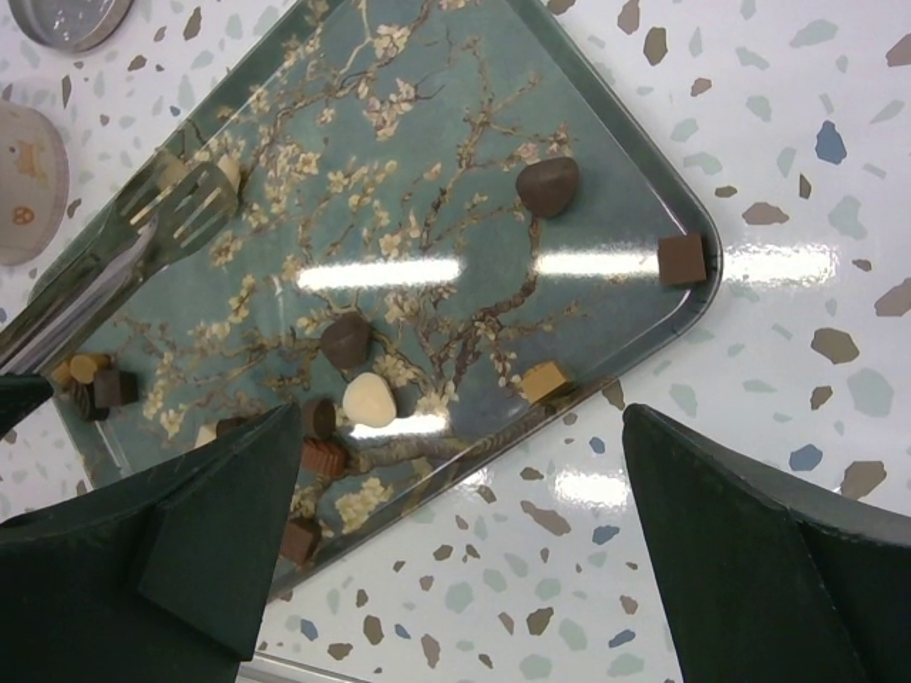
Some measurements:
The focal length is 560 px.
From the fingertips, the distance to the brown square near (681, 259) comes to 0.18 m.
The separation between the fingertips and the brown chocolate near (545, 184) measures 0.18 m.
The off-center distance of the tray near (385, 124) from the gripper centerline is 0.05 m to the left.
The camera is separated from the tray near (385, 124) by 0.35 m.
